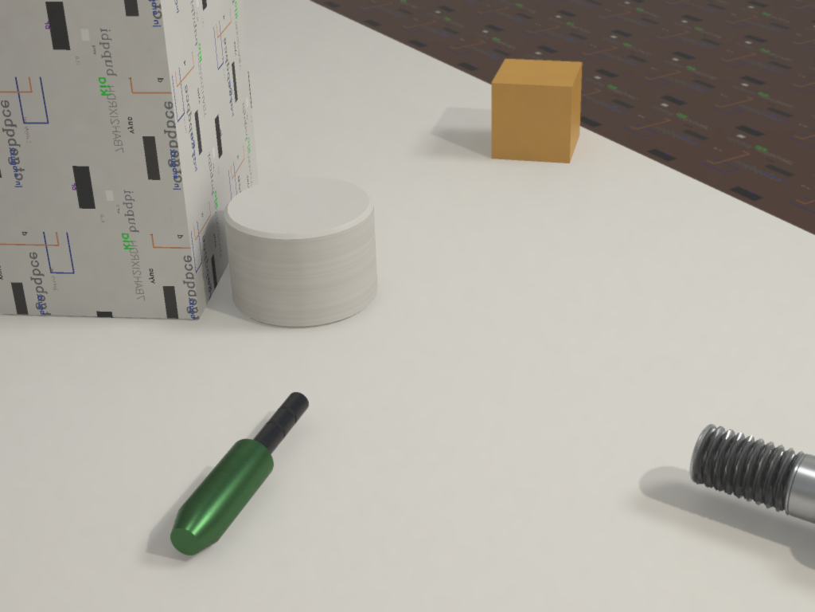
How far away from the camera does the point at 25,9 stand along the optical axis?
14.64 inches

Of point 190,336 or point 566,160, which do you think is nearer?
point 190,336

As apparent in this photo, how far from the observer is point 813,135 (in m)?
2.336

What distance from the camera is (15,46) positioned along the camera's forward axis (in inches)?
14.87

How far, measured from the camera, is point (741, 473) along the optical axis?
1.011 feet

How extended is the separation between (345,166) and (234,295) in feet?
0.418

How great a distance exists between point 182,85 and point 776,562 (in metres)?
0.220

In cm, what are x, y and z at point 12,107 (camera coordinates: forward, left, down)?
(38.7, 12.0, -6.0)

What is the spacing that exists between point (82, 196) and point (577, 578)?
0.199 metres

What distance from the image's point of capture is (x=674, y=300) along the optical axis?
1.371 feet

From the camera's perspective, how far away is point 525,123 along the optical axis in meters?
0.522

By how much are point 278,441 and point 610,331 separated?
11.8 cm

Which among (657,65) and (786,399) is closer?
(786,399)

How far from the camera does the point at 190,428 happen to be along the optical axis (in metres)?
0.360

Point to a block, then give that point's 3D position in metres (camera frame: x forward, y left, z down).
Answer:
[536, 110], at (0.518, -0.052, -0.079)

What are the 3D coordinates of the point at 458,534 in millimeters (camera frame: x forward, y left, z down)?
(314, -12, 56)

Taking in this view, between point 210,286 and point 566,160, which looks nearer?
point 210,286

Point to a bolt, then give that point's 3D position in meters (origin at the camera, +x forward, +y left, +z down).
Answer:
(755, 471), at (0.306, -0.084, 0.040)

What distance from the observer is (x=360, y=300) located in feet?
1.358
